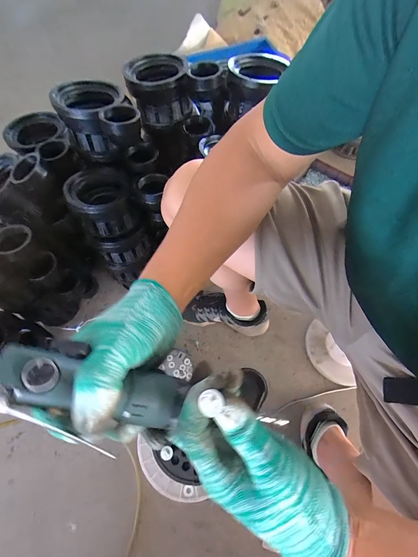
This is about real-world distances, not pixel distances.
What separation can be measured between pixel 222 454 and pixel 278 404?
55.1cm

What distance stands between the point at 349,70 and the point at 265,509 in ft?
1.08

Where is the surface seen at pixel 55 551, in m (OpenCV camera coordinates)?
(-0.353, 0.631, 0.555)

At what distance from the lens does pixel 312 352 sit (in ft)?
2.34

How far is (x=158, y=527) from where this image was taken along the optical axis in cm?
57.8

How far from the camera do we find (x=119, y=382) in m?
0.17

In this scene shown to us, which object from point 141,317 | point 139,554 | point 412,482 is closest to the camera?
point 141,317

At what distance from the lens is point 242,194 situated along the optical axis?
0.959 ft

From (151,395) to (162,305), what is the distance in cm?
7.9

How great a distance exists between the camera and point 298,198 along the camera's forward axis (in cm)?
39.4

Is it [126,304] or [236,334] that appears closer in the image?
[126,304]

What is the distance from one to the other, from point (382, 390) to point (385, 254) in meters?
0.20

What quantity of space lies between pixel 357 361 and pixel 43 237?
69.8 cm

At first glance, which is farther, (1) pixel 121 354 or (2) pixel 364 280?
(2) pixel 364 280

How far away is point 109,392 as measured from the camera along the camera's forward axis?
160 millimetres

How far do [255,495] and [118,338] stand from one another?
0.14 meters

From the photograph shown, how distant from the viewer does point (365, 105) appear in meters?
0.22

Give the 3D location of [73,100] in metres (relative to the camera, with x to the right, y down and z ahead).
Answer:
(-0.305, -0.396, 0.602)

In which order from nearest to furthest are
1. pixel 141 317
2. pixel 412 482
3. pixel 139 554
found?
pixel 141 317
pixel 412 482
pixel 139 554

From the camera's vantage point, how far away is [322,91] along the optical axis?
23.3 centimetres

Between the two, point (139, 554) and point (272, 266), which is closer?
point (272, 266)

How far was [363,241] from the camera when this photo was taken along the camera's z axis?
29.8 centimetres

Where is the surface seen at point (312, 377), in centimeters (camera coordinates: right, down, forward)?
(29.3, 28.5, 70.6)
